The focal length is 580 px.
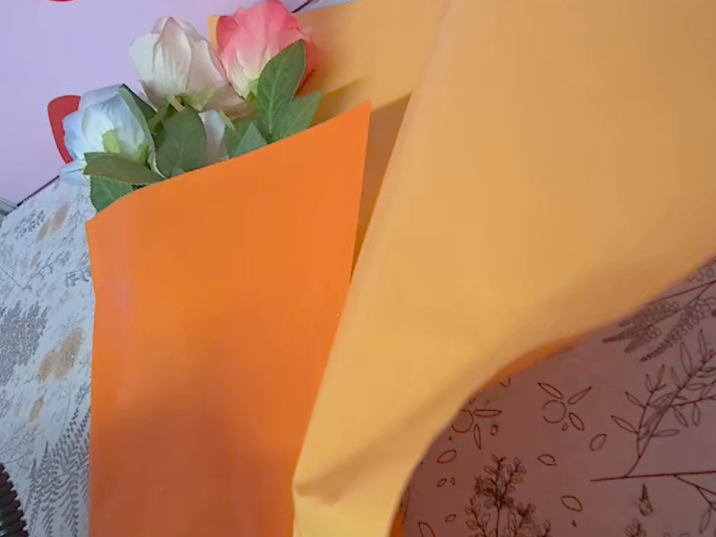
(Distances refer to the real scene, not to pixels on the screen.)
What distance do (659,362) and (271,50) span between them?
0.960ft

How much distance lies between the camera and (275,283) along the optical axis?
0.292m

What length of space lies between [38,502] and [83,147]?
25.8 centimetres

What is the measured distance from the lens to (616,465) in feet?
0.624

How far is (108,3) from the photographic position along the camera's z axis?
20.67 inches

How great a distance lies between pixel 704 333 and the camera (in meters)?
0.190

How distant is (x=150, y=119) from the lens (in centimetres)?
40.1

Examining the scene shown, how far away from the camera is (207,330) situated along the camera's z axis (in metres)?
0.308

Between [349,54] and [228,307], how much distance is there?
184 mm

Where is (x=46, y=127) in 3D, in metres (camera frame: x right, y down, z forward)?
(-0.380, -0.160, 0.694)

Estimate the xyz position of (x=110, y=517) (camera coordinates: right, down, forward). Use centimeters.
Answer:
(-13.7, 12.9, 31.2)

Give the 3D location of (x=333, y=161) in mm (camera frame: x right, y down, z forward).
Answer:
(-13, -50, 294)

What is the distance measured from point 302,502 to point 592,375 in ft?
0.470

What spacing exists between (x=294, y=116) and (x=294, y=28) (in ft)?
0.197

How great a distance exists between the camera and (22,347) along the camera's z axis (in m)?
0.579

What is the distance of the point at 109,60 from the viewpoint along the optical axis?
0.587 m

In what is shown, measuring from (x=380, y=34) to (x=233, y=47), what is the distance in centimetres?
9.9

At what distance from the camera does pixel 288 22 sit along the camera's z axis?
1.245 ft
